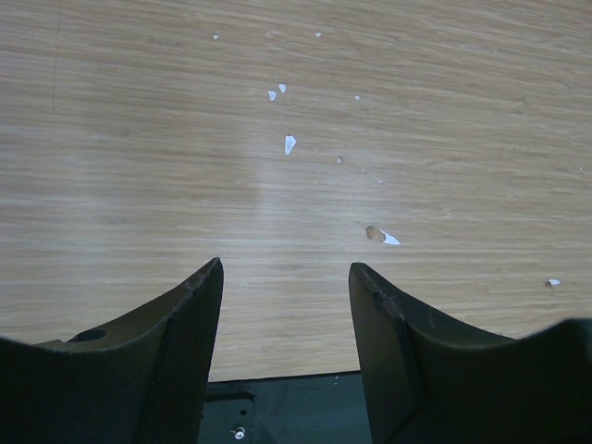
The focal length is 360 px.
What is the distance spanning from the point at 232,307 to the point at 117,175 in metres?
0.147

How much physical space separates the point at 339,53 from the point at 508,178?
214 mm

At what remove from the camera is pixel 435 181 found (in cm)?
34.7

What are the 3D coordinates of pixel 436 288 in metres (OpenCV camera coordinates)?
(0.144, 0.066, 0.375)

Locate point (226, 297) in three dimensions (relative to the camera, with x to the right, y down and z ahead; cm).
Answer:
(-6.3, 6.5, 32.4)

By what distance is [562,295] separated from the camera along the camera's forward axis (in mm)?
420

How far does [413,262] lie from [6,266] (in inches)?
13.80

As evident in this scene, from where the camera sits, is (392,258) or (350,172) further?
(392,258)

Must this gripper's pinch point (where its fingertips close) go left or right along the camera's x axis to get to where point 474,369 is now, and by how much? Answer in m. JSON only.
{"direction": "right", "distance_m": 0.028}

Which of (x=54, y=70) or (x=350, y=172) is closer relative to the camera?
(x=54, y=70)

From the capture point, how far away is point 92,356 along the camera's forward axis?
0.167ft

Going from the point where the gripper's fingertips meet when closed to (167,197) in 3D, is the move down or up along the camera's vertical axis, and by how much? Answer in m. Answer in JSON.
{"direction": "up", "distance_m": 0.040}

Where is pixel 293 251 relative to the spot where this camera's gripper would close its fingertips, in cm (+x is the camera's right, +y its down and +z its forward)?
(0.0, 0.6, 18.0)

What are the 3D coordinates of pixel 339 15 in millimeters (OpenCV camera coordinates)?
(34, -170, 293)

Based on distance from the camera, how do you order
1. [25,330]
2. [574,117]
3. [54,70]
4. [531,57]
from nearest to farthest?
[54,70], [25,330], [531,57], [574,117]

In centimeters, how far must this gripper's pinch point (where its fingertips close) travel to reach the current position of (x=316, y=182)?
18.0

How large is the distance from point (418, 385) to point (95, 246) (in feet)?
0.935

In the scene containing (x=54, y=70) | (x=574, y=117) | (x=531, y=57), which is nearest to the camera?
(x=54, y=70)

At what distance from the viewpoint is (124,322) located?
0.085m

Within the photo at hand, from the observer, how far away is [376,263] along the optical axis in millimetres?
352

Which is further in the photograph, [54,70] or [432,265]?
[432,265]

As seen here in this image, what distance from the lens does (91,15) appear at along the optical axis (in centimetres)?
25.3

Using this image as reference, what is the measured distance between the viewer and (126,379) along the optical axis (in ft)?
0.202

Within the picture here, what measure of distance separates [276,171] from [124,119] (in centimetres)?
12.3

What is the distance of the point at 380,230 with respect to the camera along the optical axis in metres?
0.345

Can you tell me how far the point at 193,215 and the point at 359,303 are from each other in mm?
206

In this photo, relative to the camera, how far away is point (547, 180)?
37.9 cm
